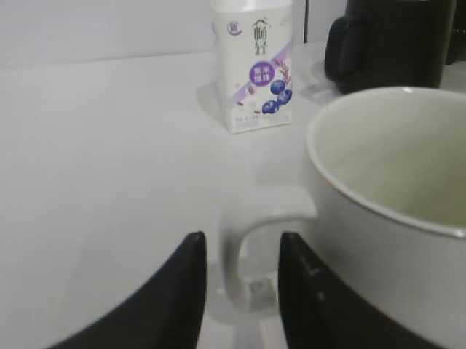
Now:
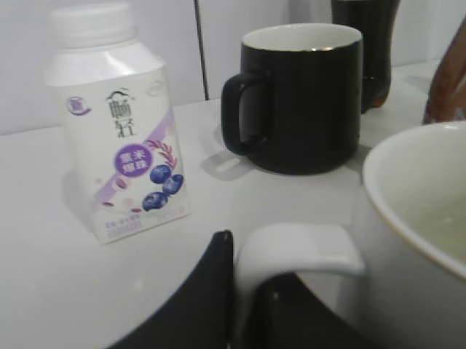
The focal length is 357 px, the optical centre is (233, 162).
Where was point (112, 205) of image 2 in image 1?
[242, 105]
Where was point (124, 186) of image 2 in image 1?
[252, 92]
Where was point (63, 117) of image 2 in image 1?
[223, 36]
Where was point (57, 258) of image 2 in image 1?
[201, 138]
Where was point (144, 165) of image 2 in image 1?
[268, 78]
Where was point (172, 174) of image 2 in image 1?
[285, 88]
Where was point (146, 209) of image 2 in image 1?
[264, 113]
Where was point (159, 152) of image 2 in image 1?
[280, 70]
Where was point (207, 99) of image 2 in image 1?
[307, 42]
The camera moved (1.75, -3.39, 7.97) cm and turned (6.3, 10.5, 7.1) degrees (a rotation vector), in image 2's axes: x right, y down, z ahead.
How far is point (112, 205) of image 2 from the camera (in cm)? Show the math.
Match in image 1: (242, 105)
Lens distortion: small
Without the rotation = (242, 105) rotated by (-6.3, -10.5, -7.1) degrees = (172, 148)
Shift in x = 172 - 112 = 60 px
Pixels from centre = 172 - 233 = -61 px
Depth = (focal length · move right - pixels from centre · move ahead) / shift = (357 · 1.75 - (-61) · 7.97) / 60 = (624.75 - (-486.17)) / 60 = 1110.92 / 60 = 18.5 cm
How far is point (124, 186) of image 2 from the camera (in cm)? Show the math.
Match in image 1: (252, 92)
Lens distortion: small
Without the rotation = (252, 92) rotated by (-6.3, -10.5, -7.1) degrees = (180, 134)
Shift in x = 180 - 124 = 56 px
Pixels from centre = 180 - 233 = -53 px
Depth = (focal length · move right - pixels from centre · move ahead) / shift = (357 · 1.75 - (-53) · 7.97) / 56 = (624.75 - (-422.41)) / 56 = 1047.16 / 56 = 18.7 cm
